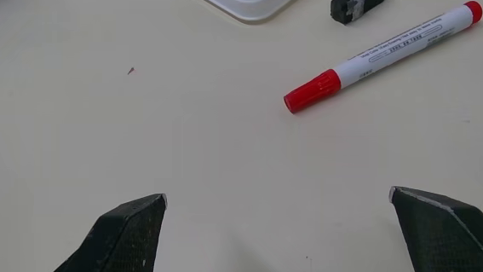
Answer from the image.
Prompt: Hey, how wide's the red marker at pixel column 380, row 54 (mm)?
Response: 15 millimetres

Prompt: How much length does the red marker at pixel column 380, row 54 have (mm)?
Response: Best guess, 137 millimetres.

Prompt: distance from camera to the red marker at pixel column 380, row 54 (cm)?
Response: Somewhere near 20.1 centimetres.

